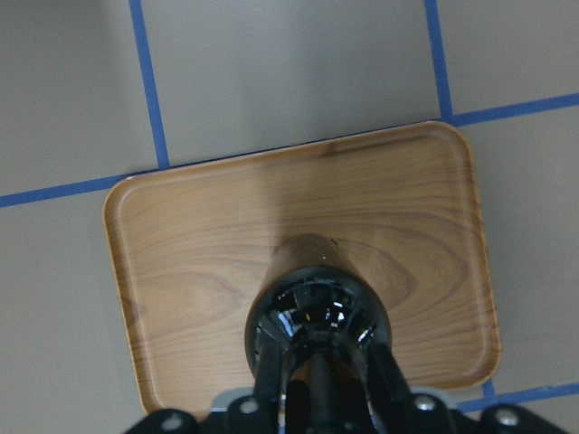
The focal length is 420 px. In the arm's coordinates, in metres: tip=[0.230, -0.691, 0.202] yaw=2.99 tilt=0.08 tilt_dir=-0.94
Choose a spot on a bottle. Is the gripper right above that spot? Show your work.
Bottle: at (317, 316)
Spot straight below the gripper: (319, 273)
Offset right in the image ~ -0.003 m
Offset up in the image ~ 0.017 m, after correcting for the viewing angle (in raw pixels, the point is below the landing spot)
Image right, in the arm's axes = (cos(yaw), sin(yaw)) = (cos(2.99), sin(2.99)) = (-0.989, 0.151)
Image up, in the arm's axes = (-sin(yaw), cos(yaw)) = (-0.151, -0.989)
Move = offset right * image right + offset up * image up = -0.003 * (-0.989, 0.151) + 0.017 * (-0.151, -0.989) = (0.000, -0.017) m
Goal = tip + move = (0.230, -0.691) + (0.000, -0.017) = (0.230, -0.708) m
Distance to move = sqrt(0.000**2 + (-0.017)**2) = 0.017 m
Lined up (within 0.02 m)? 0.017 < 0.02, so yes
